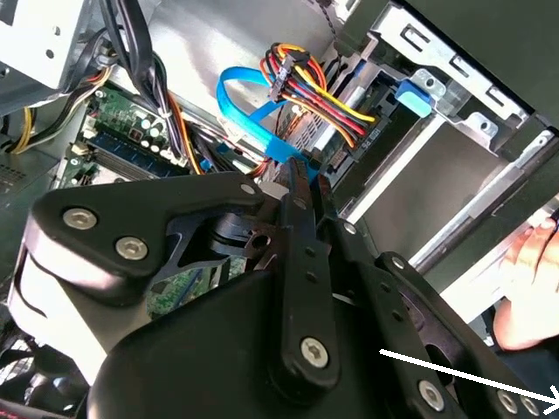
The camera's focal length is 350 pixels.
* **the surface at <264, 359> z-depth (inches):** 2.7
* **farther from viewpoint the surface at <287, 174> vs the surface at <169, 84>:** surface at <169, 84>
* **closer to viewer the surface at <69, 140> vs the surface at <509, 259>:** surface at <69, 140>
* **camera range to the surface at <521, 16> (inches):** 4.9
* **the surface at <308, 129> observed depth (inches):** 8.3
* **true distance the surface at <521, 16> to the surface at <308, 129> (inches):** 4.5
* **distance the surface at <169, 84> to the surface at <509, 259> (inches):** 16.0
